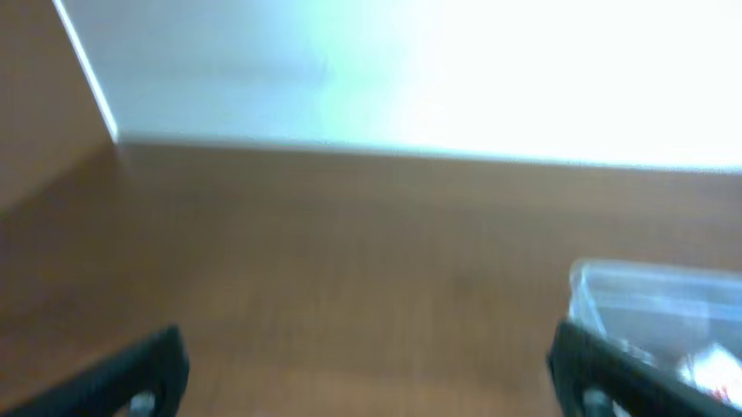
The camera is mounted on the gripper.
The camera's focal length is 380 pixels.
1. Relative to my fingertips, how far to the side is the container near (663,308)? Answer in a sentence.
In the left-right direction, the container is displaced from the claw by 23.1 cm right.
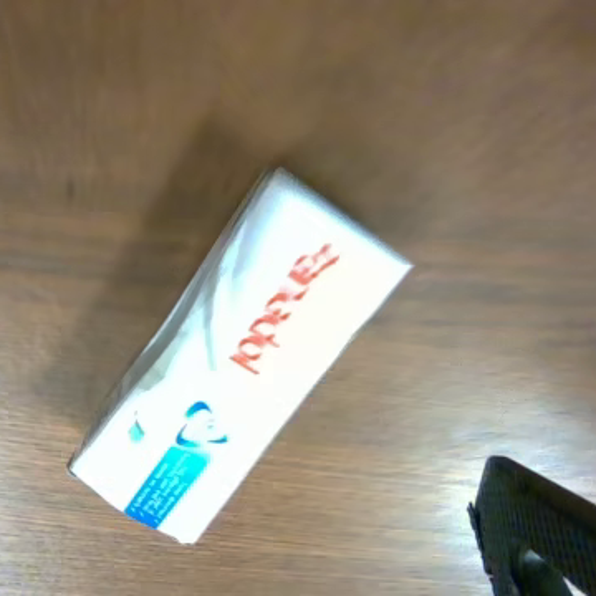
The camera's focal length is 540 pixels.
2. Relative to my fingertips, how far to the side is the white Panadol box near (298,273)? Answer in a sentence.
In the left-right direction, the white Panadol box is displaced from the claw by 2.3 cm right.
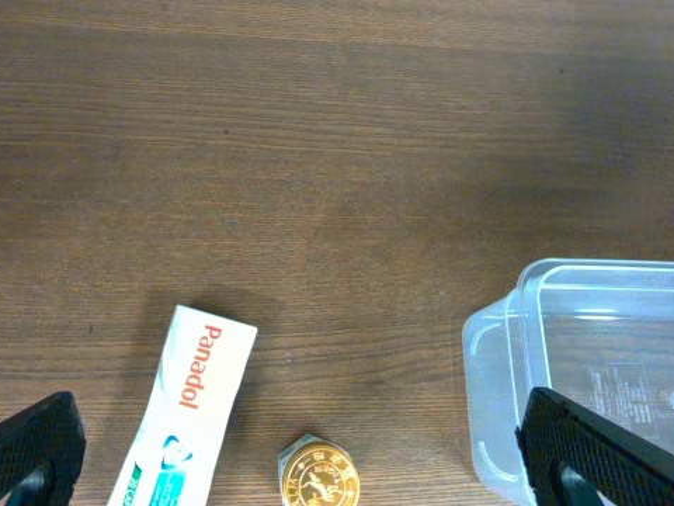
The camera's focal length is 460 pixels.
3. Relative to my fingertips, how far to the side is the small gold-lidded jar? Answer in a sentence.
In the left-right direction, the small gold-lidded jar is displaced from the claw by 0.7 cm right.
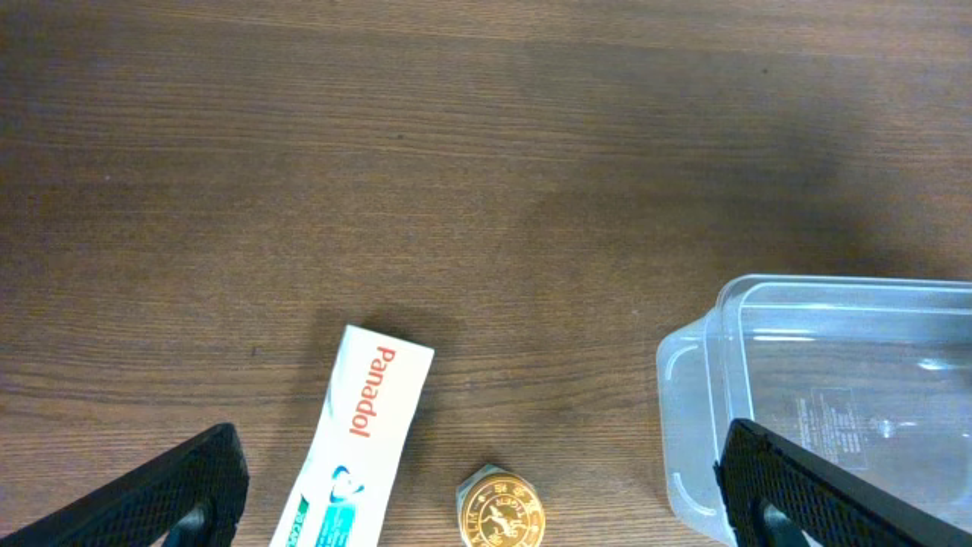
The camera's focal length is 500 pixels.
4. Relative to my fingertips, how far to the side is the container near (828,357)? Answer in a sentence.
In the left-right direction, the container near (828,357) is displaced from the claw by 22.5 cm right.
